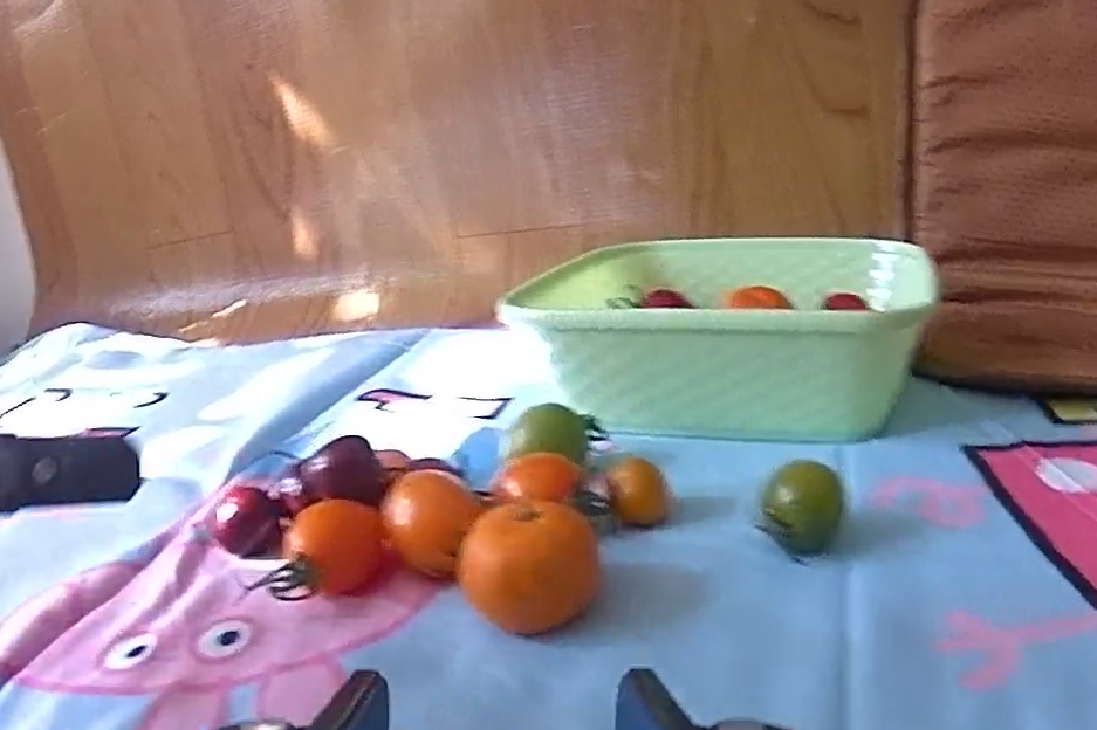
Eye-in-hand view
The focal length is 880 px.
- I'd like to know the width of the orange tomato at [528, 559].
- Around 1.5 in across.
- What's the distance to the light green basket from the camera position?
- I'd estimate 12.1 in.
- Range to the green fruit at [801, 507]?
- That's 9.3 in.
